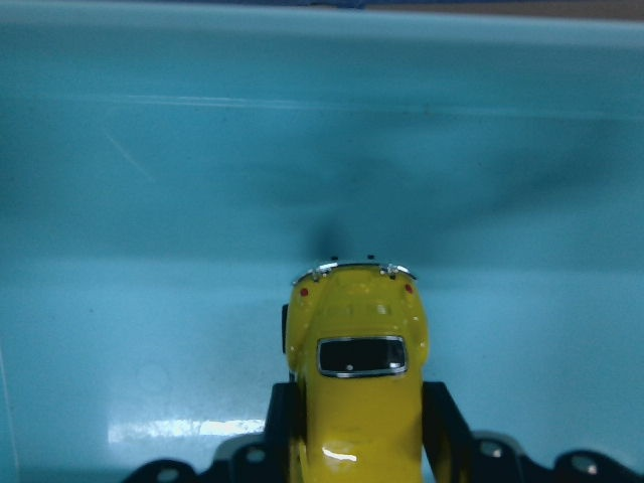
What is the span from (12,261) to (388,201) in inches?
5.95

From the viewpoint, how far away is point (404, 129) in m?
0.178

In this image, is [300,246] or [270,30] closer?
[270,30]

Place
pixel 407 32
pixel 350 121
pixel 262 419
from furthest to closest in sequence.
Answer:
pixel 262 419
pixel 350 121
pixel 407 32

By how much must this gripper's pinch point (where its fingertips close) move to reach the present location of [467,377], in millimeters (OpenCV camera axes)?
(49, 0, 38)

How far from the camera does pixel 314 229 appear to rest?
0.186 meters

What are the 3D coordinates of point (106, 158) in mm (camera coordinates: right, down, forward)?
(-84, -32, 179)

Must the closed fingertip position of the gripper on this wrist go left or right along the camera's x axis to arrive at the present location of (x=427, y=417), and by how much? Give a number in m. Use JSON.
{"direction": "right", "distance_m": 0.020}

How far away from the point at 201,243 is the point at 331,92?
0.077 metres

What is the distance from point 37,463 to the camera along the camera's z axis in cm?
20.4

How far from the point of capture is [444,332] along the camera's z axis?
0.194 meters

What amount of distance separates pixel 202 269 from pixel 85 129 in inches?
2.71

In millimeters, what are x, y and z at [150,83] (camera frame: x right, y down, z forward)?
(-58, -53, 156)

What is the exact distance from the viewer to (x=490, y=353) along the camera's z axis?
0.644ft

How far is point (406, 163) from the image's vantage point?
18.1 centimetres

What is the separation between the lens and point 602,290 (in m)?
0.195

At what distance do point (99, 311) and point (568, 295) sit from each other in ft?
0.636

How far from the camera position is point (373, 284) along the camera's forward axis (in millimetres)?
154

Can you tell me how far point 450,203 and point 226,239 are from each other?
0.295 feet

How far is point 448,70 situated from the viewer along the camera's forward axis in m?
0.122

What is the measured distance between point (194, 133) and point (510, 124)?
0.394 ft

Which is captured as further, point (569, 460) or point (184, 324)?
point (184, 324)

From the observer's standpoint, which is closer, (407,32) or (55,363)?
(407,32)

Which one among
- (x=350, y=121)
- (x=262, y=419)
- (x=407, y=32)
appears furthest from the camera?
(x=262, y=419)

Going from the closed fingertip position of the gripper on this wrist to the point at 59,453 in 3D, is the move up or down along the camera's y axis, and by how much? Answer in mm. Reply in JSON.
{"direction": "down", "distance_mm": 35}

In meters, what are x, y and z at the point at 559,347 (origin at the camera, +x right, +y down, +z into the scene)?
(0.100, 0.045, 0.199)

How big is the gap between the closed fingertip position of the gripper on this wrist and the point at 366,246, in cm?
6.3
